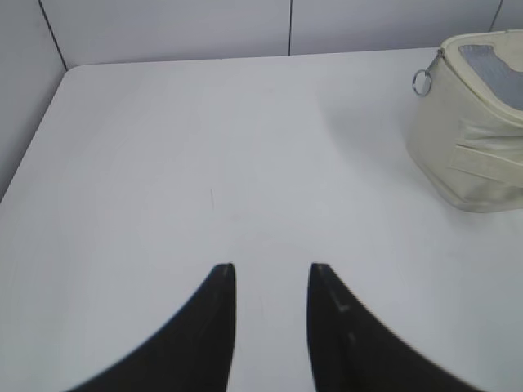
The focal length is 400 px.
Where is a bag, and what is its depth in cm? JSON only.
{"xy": [474, 139], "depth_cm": 39.2}
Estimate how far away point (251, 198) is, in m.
0.461
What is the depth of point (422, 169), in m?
0.484
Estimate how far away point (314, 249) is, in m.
0.412
